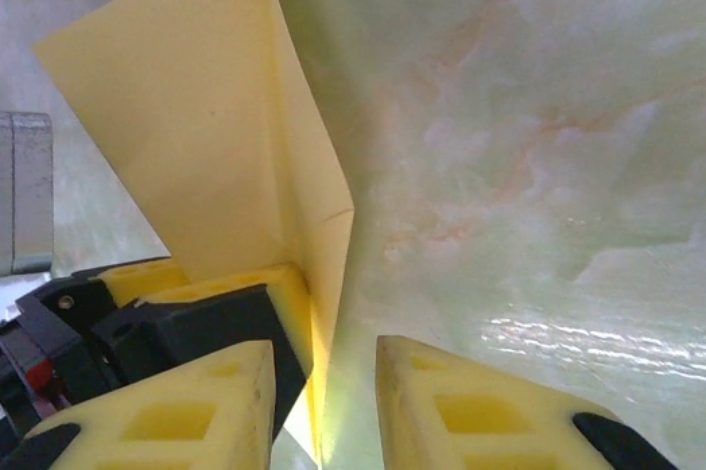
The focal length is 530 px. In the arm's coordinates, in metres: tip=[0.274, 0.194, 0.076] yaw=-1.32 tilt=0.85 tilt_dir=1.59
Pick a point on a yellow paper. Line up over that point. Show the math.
Yellow paper: at (183, 82)
Where the gripper would land: (509, 252)
Gap right in the image ≈ -0.103 m
Gap up in the image ≈ 0.039 m
Image right, in the arm's axes = (cos(yaw), sin(yaw)) = (cos(-1.32), sin(-1.32)) = (0.248, -0.969)
Image up, in the arm's axes = (-sin(yaw), cos(yaw)) = (0.969, 0.248)
Move = gap right × image right + gap up × image up = -0.103 × (0.248, -0.969) + 0.039 × (0.969, 0.248) = (0.012, 0.109) m
Target = tip + move = (0.274, 0.194) + (0.012, 0.109) = (0.286, 0.303) m
Length of the move = √(0.012² + 0.109²) = 0.110 m
Lined up before moving (within 0.02 m)? 0.110 ≥ 0.02, so no
